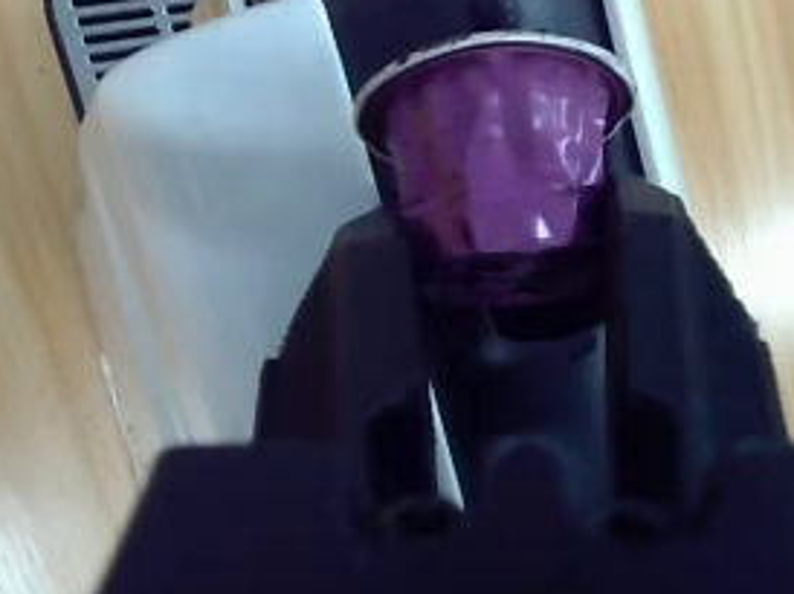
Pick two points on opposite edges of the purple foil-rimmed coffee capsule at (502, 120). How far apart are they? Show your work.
Physical size ~ 3.2 cm
Edge pixels: (462, 40), (567, 250)
Size in pixels = sqrt((567 - 462)**2 + (250 - 40)**2) = 235 px
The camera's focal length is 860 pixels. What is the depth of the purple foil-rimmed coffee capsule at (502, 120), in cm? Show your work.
Depth = focal length * physical size / size in pixels = 860 * 3.2 / 235 = 11.7 cm
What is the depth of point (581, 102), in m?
0.120
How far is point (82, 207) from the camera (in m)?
0.298
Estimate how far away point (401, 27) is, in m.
0.123
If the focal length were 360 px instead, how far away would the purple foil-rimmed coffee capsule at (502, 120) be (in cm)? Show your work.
Depth = focal length * physical size / size in pixels = 360 * 3.2 / 235 = 4.9 cm
